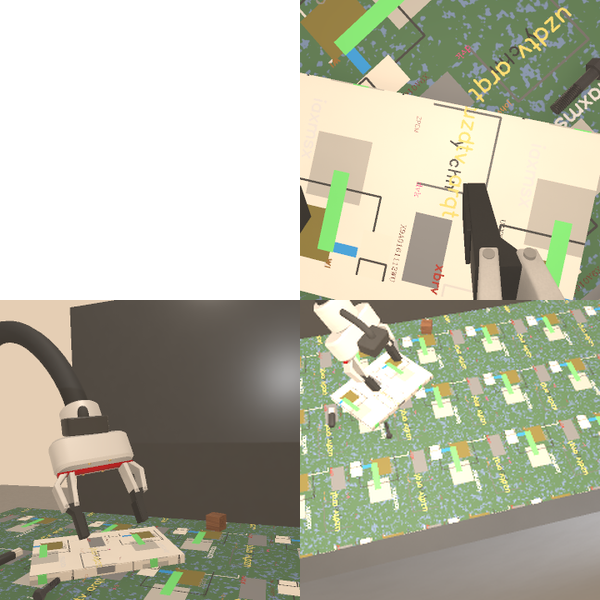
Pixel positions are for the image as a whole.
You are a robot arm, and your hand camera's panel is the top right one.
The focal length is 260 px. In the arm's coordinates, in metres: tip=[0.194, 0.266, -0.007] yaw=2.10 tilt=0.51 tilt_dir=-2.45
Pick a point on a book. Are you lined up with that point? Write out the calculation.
Book: at (411, 191)
Spot straight below the gripper: (399, 192)
Error right in the image ≈ 0.008 m
Error up in the image ≈ 0.001 m
Image right, in the arm's axes = (cos(yaw), sin(yaw)) = (cos(2.10), sin(2.10)) = (-0.505, 0.863)
Image up, in the arm's axes = (-sin(yaw), cos(yaw)) = (-0.863, -0.505)
Move = error right × image right + error up × image up = 0.008 × (-0.505, 0.863) + 0.001 × (-0.863, -0.505) = (-0.005, 0.006) m
New position = tip + move = (0.194, 0.266) + (-0.005, 0.006) = (0.189, 0.272) m
Distance to move = √((-0.005)² + 0.006²) = 0.008 m
Lined up (within 0.02 m)? 0.008 < 0.02, so yes
